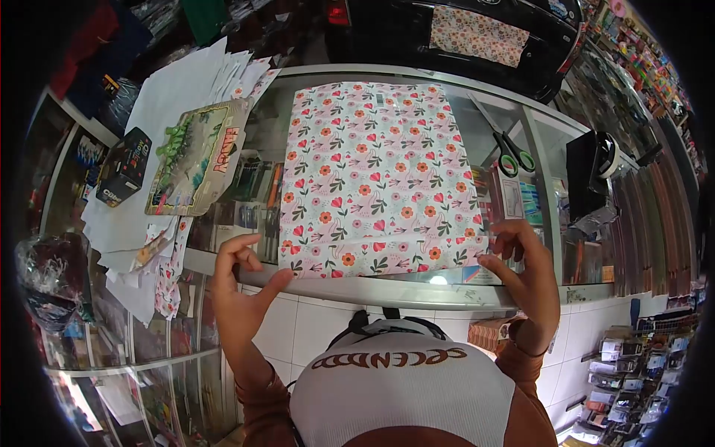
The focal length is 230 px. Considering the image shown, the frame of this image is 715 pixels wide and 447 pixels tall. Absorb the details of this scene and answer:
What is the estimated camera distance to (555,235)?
24.6 centimetres

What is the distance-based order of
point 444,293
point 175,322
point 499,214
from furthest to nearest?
point 175,322
point 499,214
point 444,293

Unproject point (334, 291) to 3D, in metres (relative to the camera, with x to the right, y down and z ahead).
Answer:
(-0.031, 0.065, 0.239)

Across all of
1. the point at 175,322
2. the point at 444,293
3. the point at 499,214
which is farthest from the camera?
the point at 175,322

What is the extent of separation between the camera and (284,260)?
242mm

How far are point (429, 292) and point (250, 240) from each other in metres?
0.19

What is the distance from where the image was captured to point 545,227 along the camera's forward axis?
26.0 cm

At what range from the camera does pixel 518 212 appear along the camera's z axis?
423 mm

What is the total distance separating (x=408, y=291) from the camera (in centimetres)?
23.4

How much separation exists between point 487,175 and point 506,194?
0.256 ft

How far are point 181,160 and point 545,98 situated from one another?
1.71m

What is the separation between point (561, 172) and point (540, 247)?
21.1 cm

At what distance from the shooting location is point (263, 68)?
12.71 inches

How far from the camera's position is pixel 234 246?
0.653 ft

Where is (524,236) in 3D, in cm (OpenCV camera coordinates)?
(16.3, 0.5, 18.9)

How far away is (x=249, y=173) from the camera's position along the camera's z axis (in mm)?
516

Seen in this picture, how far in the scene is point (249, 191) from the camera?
19.81 inches

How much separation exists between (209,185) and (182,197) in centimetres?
5.2

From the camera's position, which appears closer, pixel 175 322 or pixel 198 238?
pixel 198 238

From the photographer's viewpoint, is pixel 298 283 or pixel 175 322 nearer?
pixel 298 283

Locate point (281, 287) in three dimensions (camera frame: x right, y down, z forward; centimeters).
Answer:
(-8.9, 6.2, 23.4)

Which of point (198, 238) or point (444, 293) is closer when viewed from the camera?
point (444, 293)

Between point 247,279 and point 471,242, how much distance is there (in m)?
0.26
